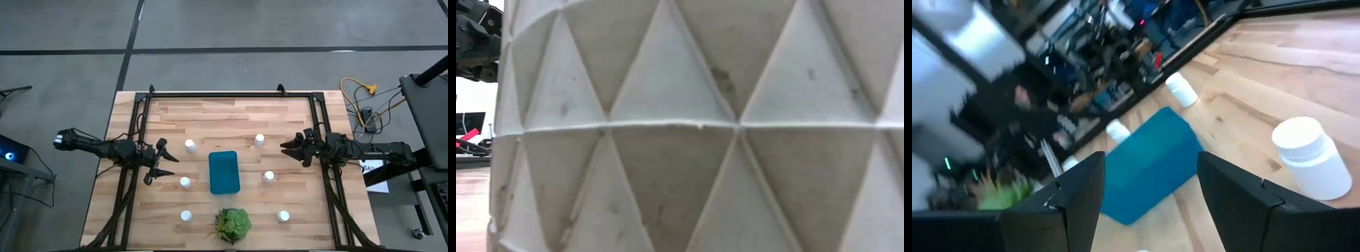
Should the jaws be shifted right to match up with the bottle near [1308, 157]?
[A] No [B] Yes
[B]

What's the remaining forward stroke to the bottle near [1308, 157]?
[A] 6.3 centimeters [B] 25.0 centimeters [C] 49.9 centimeters [D] 12.5 centimeters
[A]

